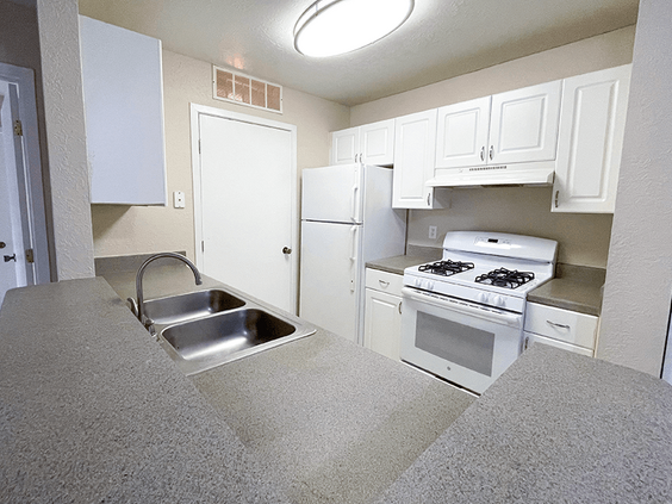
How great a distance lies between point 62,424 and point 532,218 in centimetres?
254

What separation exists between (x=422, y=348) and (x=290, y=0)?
214cm

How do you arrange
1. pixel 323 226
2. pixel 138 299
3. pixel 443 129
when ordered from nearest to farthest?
pixel 138 299 → pixel 443 129 → pixel 323 226

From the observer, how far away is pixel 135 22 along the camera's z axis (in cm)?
168

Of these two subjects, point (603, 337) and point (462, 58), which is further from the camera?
point (462, 58)

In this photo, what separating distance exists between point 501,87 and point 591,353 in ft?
5.83

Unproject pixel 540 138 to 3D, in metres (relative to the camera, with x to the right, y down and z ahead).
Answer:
(1.19, -0.67, 1.90)

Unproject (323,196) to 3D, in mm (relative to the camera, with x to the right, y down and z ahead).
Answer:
(-116, -475, 2629)

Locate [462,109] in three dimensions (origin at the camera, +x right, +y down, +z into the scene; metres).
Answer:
(0.85, -0.97, 2.15)

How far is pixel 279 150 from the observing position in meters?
2.68

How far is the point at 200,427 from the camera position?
388mm

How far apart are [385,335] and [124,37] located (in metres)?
2.39

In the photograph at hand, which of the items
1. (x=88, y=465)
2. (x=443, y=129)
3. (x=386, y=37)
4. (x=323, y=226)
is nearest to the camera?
(x=88, y=465)

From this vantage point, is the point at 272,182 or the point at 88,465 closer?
the point at 88,465

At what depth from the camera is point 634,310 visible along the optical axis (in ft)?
4.25

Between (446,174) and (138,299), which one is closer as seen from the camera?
(138,299)

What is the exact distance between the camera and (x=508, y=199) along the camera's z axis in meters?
2.33

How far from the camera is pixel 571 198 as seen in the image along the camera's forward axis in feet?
6.08

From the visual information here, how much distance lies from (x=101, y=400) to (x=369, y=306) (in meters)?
2.17

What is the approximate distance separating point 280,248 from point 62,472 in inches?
99.7

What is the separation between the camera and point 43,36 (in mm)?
1020

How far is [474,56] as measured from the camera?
2134 millimetres

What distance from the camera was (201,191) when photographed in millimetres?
2291
